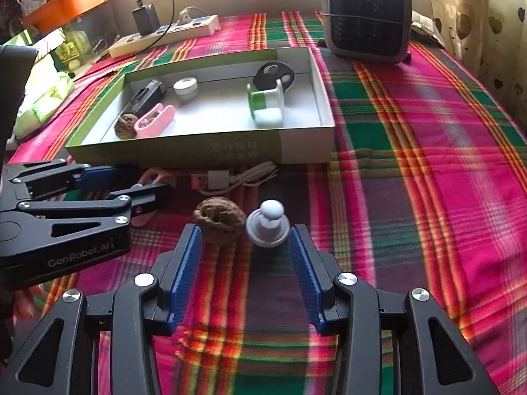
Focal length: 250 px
Edge to edge, the white cap near column 268, row 228 spans 2.5 cm.
Of the pink clip near column 156, row 120 and the walnut near column 220, row 218, the one nearer the lens is the walnut.
The white cap near column 268, row 228 lies at roughly 13.9 cm from the camera.
